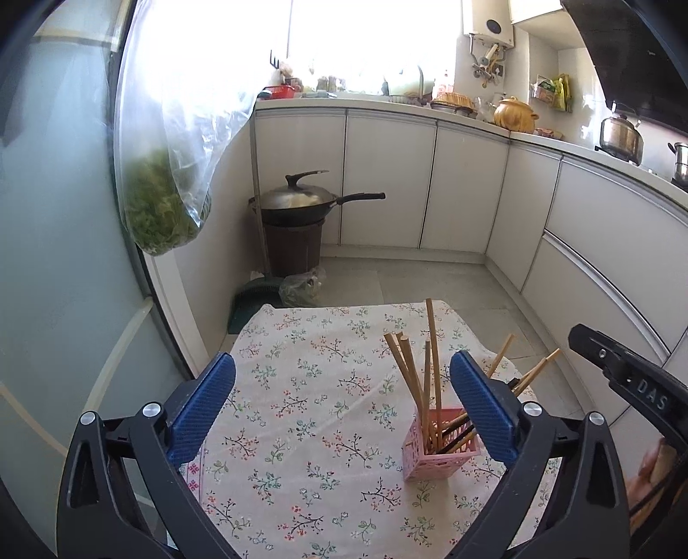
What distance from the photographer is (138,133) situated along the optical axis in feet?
0.502

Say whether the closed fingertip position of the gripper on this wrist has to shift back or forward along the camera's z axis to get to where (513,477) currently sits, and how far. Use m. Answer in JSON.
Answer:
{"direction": "back", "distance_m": 0.091}

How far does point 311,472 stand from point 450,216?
1229 millimetres

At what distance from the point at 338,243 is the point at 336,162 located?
0.396 metres

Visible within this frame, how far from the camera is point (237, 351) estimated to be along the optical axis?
1.615 ft

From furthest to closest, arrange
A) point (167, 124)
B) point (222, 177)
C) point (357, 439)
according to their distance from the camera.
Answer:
1. point (222, 177)
2. point (357, 439)
3. point (167, 124)

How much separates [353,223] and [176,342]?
3.284ft

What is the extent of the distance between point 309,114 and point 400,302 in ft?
2.900

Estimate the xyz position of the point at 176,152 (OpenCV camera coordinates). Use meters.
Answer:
(-0.143, -0.110, 0.174)

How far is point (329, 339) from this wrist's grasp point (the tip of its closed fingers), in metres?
0.392

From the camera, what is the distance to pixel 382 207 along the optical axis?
119.0 cm

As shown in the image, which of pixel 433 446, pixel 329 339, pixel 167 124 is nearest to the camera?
pixel 167 124

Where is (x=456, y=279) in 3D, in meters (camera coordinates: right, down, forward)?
(0.563, -0.010, 1.252)

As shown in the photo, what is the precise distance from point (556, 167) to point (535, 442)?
1118 millimetres

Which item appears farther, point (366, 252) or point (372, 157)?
point (366, 252)

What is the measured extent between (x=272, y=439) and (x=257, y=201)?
0.706 meters

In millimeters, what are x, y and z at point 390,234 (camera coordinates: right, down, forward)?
(227, -226, 1274)

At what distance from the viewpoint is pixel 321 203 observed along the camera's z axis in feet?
2.972

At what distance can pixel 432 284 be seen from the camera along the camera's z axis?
1202 millimetres

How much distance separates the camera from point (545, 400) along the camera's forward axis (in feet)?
2.070

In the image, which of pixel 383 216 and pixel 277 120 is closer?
pixel 277 120

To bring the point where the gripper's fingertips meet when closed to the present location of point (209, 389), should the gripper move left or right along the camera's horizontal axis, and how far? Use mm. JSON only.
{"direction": "left", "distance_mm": 50}

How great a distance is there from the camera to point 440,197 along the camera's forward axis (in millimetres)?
1159

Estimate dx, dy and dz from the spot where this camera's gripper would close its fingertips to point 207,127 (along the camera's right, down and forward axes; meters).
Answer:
(-0.129, -0.180, 0.064)

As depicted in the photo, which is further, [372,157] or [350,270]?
[350,270]

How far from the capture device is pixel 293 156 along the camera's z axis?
1043 millimetres

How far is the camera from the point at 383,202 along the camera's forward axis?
3.858 feet
